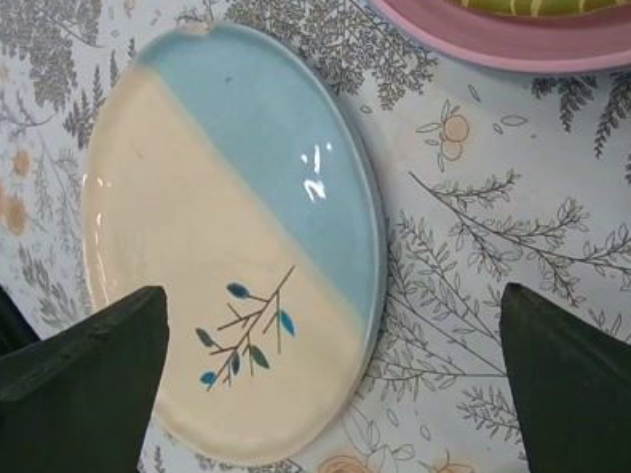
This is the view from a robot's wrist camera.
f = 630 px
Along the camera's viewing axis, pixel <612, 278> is 19.4 centimeters out.
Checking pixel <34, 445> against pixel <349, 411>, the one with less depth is pixel <34, 445>.
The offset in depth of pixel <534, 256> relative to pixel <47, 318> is -22.4 centimeters.
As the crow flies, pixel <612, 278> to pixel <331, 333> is 11.3 centimeters.
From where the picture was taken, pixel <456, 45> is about 18.3 centimeters away.
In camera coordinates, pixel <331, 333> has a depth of 26.1 centimeters.
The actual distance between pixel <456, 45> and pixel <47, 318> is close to 35.5 centimeters.
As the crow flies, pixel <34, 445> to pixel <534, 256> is 16.8 centimeters.
